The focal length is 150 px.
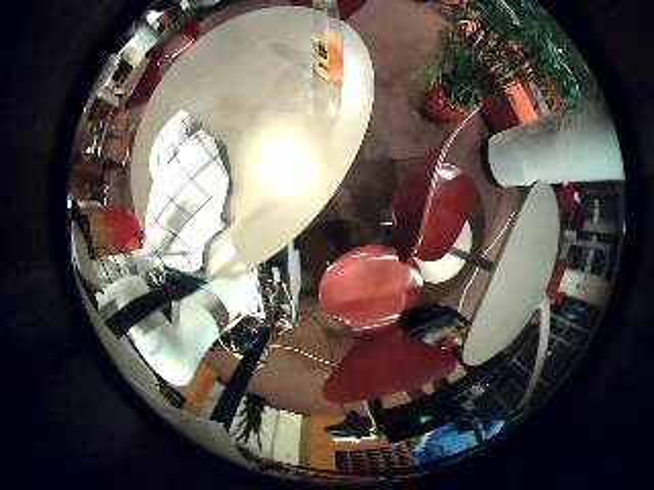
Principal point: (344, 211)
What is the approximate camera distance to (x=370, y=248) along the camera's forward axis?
2.125 feet

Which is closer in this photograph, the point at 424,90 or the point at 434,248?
the point at 434,248

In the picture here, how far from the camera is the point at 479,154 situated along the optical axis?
1.163m

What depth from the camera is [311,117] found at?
266 mm

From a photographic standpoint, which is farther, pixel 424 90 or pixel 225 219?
pixel 424 90

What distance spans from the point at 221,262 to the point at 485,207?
1991 mm

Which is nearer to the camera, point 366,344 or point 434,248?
point 366,344

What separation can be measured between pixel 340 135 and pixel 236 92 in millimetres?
278

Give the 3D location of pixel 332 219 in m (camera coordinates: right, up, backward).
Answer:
(-0.098, -0.103, -1.049)

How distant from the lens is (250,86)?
0.255 m

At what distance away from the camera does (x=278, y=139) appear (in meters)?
0.263

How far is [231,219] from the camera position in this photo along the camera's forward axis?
25.7cm

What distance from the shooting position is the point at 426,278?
122.8 cm

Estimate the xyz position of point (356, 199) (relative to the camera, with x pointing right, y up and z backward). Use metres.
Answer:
(0.071, 0.038, -1.060)

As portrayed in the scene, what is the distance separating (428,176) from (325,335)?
4.832 feet

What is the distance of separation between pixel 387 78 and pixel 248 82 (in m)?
1.272

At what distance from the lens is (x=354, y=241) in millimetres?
1069
